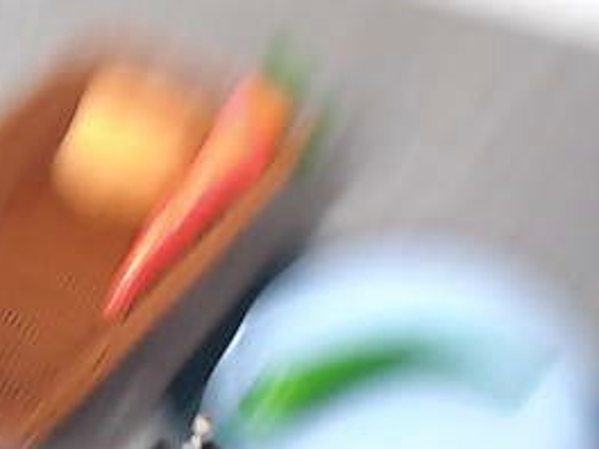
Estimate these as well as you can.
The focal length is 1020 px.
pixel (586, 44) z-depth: 79 centimeters
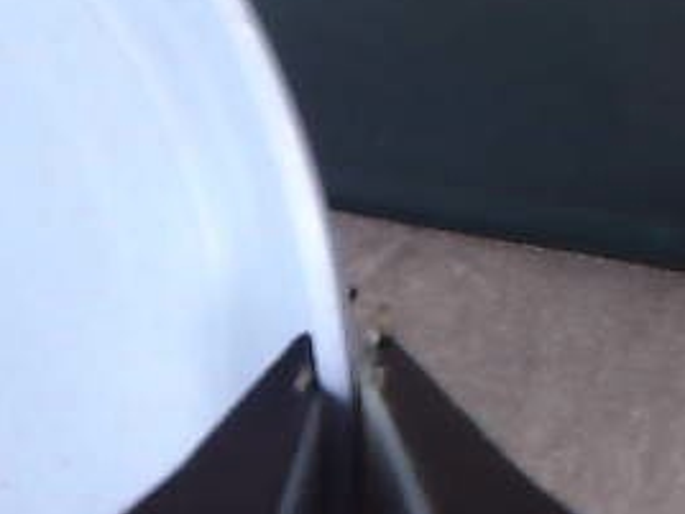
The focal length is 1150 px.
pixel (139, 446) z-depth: 16 centimeters
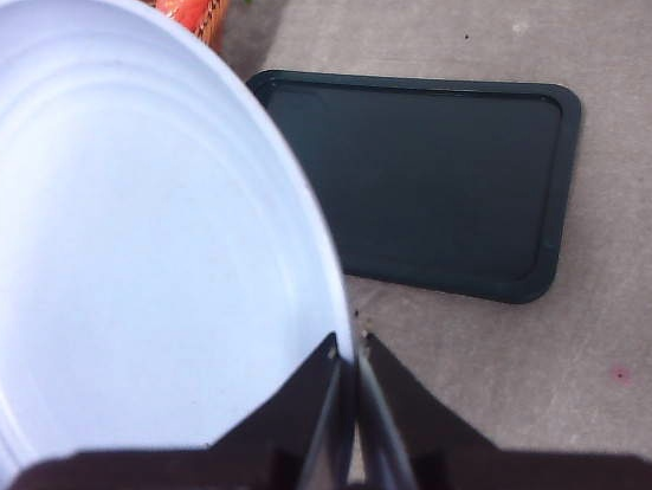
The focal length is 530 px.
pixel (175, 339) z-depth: 17 centimeters
